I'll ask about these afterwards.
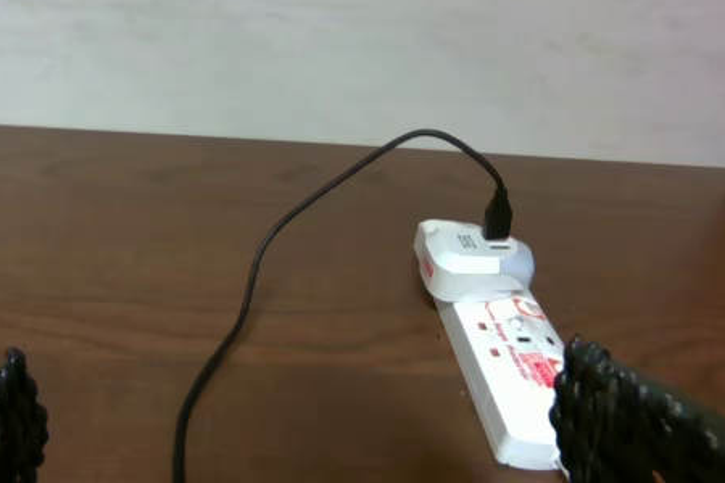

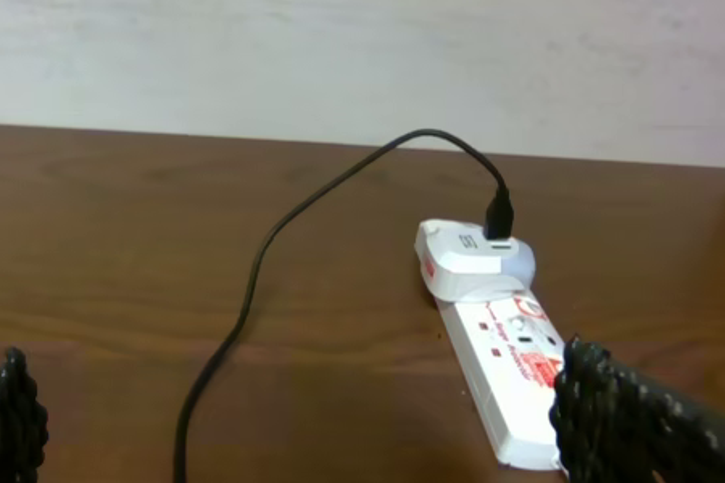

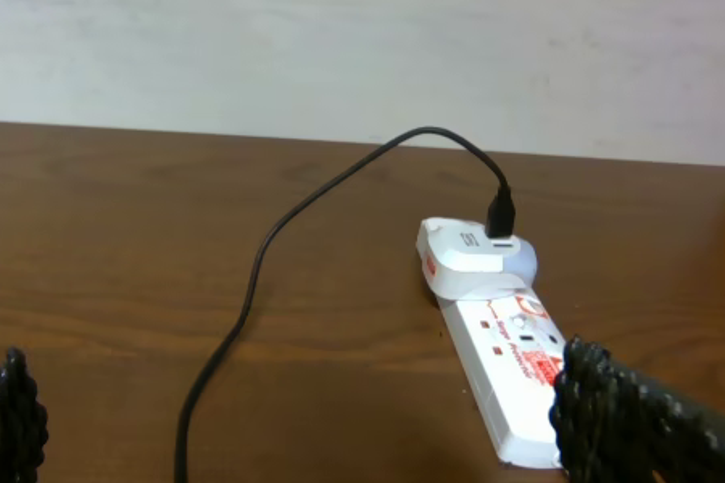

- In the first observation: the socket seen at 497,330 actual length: 15.3 cm
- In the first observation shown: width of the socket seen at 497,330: 6.3 cm
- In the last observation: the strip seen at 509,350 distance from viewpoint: 30.1 cm
